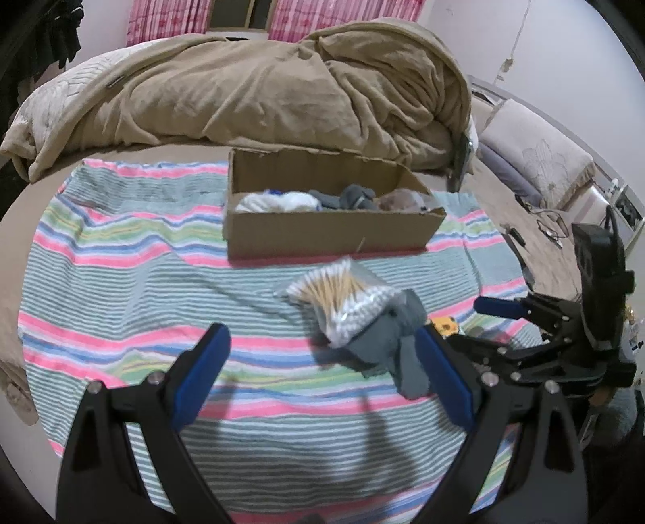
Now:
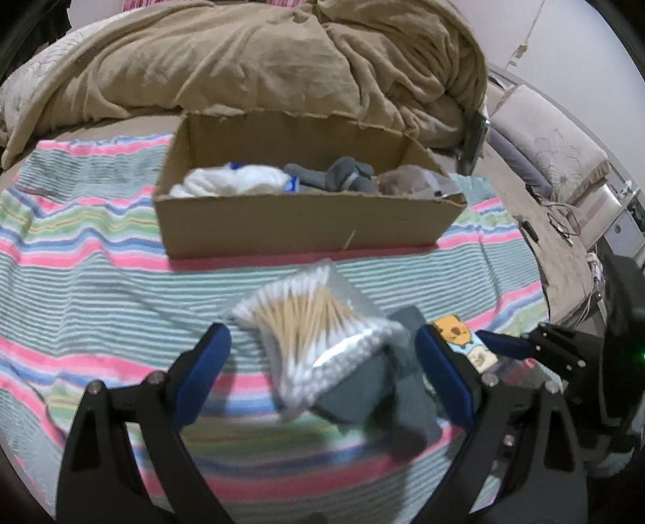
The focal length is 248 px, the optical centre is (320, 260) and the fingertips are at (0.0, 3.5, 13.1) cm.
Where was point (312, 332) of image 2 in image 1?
[344, 297]
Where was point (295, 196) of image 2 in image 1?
[323, 213]
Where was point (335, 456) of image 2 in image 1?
[360, 393]
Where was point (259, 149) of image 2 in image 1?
[287, 179]
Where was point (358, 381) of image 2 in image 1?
[375, 331]
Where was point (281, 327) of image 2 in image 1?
[323, 297]
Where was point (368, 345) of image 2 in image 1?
[380, 301]
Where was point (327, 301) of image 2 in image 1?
[351, 280]
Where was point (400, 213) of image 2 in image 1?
[396, 224]
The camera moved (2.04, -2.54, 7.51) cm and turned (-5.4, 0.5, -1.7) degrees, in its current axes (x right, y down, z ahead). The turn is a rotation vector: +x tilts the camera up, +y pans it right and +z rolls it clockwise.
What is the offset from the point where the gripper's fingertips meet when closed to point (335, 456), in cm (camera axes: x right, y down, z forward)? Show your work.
Same point in image 1: (360, 393)
Lens distortion: too large to triangulate
Depth: about 11.1 cm
Right of the camera: about 0.9 cm
Down from the camera: about 11.5 cm
Offset = (right, down, depth) - fingertips = (0.9, 11.5, 11.1) - (0.0, 3.5, 13.1) = (0.9, 8.0, -2.0) cm
If I closed now, would that point be between the fingertips? no
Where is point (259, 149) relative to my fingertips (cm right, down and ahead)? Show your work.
Same point in image 1: (287, 179)
Lens distortion: too large to triangulate
Depth: about 22.8 cm
Right of the camera: about -6.3 cm
Down from the camera: about -11.3 cm
Offset = (right, down, depth) - fingertips = (-6.3, -11.3, 22.8) - (0.0, 3.5, 13.1) = (-6.3, -14.8, 9.7) cm
If I closed now, would that point be between the fingertips? no
